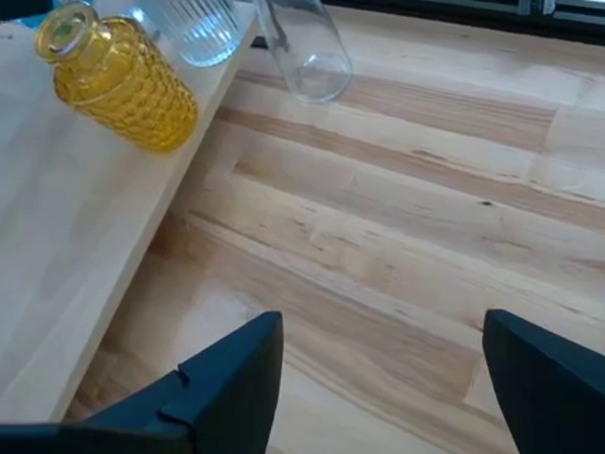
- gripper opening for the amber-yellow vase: 66 mm
